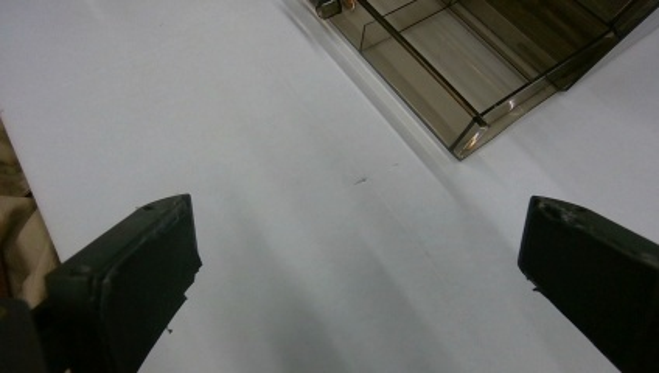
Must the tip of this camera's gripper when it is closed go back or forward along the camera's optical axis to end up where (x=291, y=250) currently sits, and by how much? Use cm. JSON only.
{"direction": "forward", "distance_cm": 2.7}

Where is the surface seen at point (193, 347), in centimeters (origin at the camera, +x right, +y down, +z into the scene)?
(-5.0, 5.9, 12.4)

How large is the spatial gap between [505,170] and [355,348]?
0.107m

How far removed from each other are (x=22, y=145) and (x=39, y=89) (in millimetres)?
31

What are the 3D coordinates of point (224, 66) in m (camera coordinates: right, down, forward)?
(-0.054, -0.063, 0.175)

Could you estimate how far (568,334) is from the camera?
0.436ft

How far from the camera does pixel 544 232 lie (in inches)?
3.29

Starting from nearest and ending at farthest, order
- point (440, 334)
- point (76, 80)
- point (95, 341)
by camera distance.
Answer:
point (95, 341) < point (440, 334) < point (76, 80)

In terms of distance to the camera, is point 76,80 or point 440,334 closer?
point 440,334

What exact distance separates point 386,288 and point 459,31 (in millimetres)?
151

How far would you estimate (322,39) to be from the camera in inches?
7.31

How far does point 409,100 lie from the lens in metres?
0.172

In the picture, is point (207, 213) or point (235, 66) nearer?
point (207, 213)

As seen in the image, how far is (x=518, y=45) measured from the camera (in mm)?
190

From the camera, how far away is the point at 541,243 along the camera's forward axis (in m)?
0.085

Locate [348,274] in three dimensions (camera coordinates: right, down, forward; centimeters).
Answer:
(0.8, 3.5, 13.7)

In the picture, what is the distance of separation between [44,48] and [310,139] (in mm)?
147

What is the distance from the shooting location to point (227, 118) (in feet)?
0.533

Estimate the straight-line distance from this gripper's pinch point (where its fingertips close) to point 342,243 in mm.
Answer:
34

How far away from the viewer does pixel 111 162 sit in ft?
0.494

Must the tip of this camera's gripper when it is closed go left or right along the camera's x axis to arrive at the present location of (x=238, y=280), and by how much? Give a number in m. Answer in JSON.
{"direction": "left", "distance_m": 0.045}

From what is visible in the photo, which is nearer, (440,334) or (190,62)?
(440,334)

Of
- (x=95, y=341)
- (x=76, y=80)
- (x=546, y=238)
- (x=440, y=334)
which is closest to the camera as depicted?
(x=95, y=341)

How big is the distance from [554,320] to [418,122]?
0.103 metres

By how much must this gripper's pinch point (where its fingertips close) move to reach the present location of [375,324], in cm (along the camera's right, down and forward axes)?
(0.9, 4.5, 1.8)

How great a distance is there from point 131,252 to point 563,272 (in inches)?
3.71

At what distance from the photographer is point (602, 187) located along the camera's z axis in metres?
0.160
